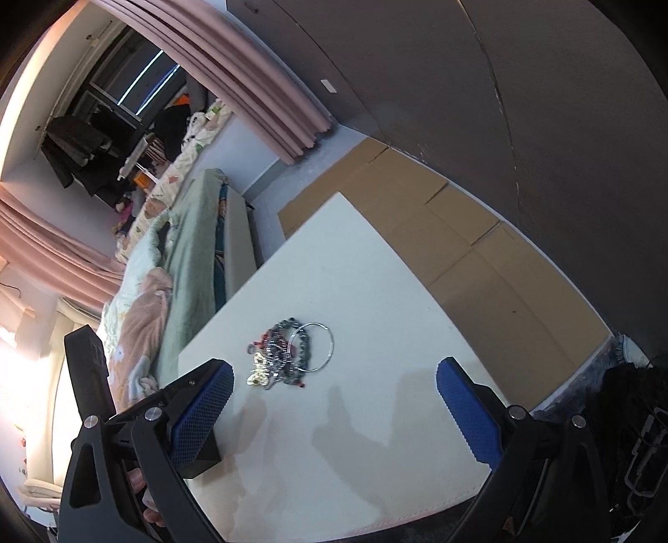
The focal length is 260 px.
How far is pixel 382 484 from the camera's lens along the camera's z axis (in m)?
0.151

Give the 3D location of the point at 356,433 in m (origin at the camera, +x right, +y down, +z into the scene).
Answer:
(0.019, 0.120, 0.186)

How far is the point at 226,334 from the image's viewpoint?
0.363 metres

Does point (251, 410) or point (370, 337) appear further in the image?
point (251, 410)

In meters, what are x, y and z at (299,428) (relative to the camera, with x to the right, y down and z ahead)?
(-0.033, 0.137, 0.220)

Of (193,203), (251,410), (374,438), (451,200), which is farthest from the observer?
(193,203)

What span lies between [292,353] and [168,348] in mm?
432

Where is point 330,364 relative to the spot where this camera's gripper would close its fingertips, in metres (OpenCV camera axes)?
(-0.005, 0.037, 0.104)

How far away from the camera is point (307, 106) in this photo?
1305mm

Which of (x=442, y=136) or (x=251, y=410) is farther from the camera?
(x=442, y=136)

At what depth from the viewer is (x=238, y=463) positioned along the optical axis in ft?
0.790

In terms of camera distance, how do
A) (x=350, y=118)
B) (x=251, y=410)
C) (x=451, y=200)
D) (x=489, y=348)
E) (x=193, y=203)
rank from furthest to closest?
(x=350, y=118), (x=193, y=203), (x=451, y=200), (x=489, y=348), (x=251, y=410)

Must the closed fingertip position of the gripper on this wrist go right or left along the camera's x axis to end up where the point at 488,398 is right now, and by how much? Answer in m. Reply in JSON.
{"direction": "right", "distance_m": 0.053}

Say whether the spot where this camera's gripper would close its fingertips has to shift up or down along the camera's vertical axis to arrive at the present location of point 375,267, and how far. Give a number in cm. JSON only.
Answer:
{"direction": "up", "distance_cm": 5.5}

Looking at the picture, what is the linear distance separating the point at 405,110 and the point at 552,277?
0.656m

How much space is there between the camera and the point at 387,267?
9.42 inches

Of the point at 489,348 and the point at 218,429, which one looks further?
the point at 489,348

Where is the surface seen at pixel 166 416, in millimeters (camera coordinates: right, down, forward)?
(-56, 43, 64)

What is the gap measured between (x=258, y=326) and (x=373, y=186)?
88.2 cm

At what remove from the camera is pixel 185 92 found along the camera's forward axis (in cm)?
156.0

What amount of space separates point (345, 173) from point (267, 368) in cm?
113.2

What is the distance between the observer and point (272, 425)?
241mm

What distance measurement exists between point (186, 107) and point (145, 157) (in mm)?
626

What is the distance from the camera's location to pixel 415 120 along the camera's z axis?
660mm

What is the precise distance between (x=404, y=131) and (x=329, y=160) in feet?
2.093

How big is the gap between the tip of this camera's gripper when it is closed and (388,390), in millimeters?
85

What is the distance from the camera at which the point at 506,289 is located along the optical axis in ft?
1.789
